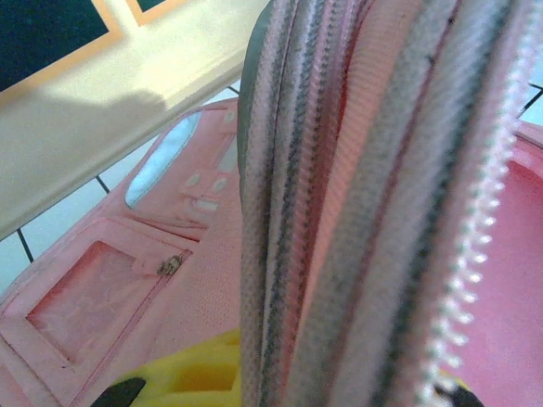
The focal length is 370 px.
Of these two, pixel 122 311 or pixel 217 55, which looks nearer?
pixel 122 311

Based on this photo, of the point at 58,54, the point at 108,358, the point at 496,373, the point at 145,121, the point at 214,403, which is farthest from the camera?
the point at 145,121

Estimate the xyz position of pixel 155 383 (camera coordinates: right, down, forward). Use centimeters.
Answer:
(-2.0, 3.1, 6.2)

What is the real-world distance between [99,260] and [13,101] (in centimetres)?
22.0

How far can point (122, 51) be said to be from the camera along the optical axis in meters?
0.416

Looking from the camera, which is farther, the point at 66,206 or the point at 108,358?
the point at 66,206

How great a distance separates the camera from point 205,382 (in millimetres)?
66

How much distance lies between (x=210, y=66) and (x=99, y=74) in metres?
0.141

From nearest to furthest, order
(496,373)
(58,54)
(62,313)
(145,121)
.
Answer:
(496,373)
(62,313)
(58,54)
(145,121)

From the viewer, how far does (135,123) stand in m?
0.467

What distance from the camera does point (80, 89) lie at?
0.408m

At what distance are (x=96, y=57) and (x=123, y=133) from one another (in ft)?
0.309

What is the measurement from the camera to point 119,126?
1.495ft

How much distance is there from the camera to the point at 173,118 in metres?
0.482

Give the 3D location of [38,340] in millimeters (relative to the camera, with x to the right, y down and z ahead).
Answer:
(-159, 94, 251)

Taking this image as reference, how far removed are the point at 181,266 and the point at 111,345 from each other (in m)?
0.065

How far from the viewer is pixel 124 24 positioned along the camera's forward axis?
1.328ft

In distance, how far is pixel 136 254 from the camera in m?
0.272

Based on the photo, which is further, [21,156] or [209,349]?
[21,156]

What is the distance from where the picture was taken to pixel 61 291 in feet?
0.891

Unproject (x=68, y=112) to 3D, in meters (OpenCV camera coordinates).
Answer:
(-0.226, -0.101, 0.412)

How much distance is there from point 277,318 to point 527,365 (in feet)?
0.594

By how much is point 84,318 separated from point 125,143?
26.8 cm
